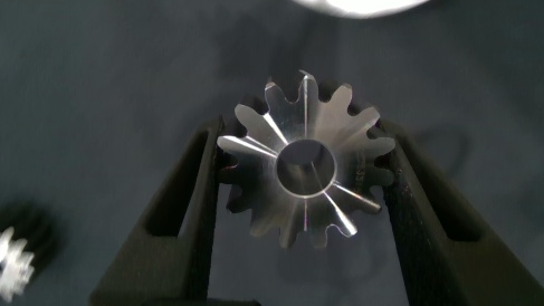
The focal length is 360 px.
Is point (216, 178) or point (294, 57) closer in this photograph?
point (216, 178)

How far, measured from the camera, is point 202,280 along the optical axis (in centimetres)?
8.1

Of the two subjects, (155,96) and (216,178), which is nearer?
(216,178)

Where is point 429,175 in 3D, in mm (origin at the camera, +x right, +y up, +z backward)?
(41, -6, -94)

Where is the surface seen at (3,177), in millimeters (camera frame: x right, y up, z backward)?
(-146, -13, -194)

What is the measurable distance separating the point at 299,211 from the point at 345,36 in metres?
0.112

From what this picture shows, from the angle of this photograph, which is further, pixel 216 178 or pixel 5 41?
pixel 5 41

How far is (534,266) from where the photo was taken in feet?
0.748

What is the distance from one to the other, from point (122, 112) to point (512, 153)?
215mm

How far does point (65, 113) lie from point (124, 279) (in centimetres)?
14.8

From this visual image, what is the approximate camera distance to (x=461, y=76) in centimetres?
19.0

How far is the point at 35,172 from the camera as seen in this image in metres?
0.194

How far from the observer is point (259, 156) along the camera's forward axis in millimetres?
100

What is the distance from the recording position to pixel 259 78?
18.4 cm

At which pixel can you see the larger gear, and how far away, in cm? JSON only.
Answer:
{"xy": [305, 172], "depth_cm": 10.9}

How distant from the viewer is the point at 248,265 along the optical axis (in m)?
0.218

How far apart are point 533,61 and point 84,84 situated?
23.3cm

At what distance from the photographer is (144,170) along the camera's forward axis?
0.642 ft
